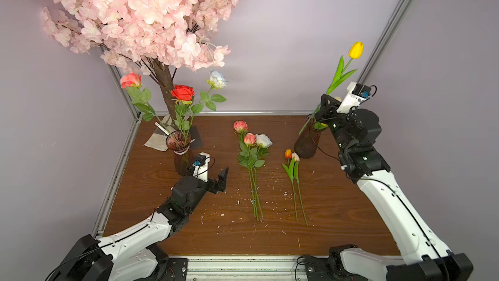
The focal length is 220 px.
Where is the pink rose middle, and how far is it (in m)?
(249, 139), 1.055 m
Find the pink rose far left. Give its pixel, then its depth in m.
(242, 159), 1.025 m
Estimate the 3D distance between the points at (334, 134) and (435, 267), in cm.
32.5
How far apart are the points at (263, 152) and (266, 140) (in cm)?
6.5
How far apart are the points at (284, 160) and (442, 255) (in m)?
0.663
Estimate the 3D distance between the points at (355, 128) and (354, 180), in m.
0.128
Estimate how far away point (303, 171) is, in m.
1.003
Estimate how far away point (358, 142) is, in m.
0.518
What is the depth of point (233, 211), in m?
0.884
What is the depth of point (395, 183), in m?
0.478
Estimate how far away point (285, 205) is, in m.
0.897
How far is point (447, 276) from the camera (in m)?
0.359
